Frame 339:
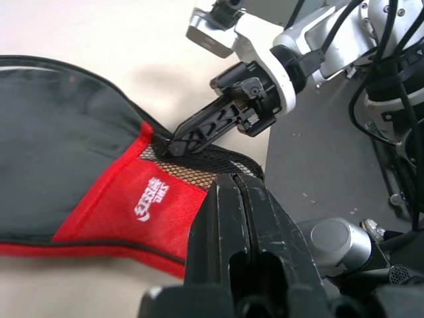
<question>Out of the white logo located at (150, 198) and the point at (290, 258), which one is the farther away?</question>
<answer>The white logo located at (150, 198).</answer>
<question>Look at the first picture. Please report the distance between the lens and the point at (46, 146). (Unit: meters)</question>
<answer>0.207 m.</answer>
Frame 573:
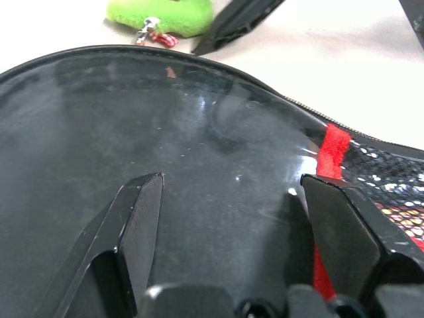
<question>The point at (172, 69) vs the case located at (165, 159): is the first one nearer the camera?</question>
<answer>Nope.</answer>
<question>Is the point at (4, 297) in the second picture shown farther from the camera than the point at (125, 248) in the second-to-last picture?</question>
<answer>Nope.</answer>
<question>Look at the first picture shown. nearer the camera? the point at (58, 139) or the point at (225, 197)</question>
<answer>The point at (225, 197).</answer>
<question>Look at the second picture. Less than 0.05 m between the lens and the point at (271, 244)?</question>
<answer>Nope.</answer>
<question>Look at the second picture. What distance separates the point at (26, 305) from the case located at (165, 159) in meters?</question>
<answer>0.070 m.</answer>
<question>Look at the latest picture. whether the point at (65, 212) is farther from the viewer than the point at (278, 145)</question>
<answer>Nope.</answer>
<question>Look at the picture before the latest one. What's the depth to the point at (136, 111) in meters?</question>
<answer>0.253 m.</answer>
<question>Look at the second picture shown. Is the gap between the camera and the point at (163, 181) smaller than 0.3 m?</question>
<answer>Yep.</answer>
